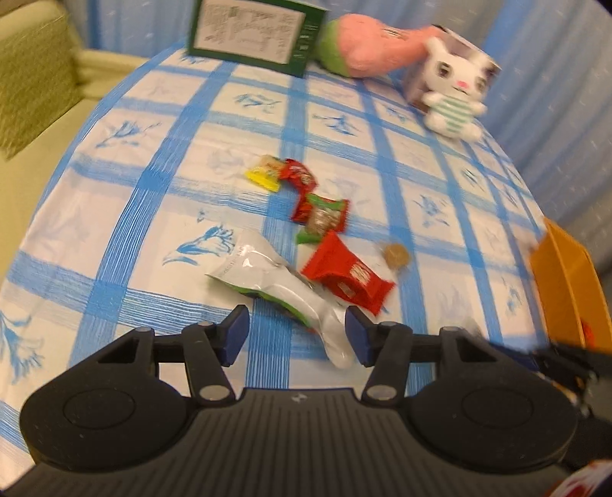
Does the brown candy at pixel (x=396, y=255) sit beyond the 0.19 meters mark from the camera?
Yes
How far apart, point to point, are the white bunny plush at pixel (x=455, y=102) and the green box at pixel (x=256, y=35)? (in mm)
349 millimeters
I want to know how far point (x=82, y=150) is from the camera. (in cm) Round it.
21 centimeters
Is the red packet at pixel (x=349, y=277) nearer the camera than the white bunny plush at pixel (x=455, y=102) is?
Yes
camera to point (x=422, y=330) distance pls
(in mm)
219 millimeters
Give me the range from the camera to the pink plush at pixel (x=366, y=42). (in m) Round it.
0.40 meters
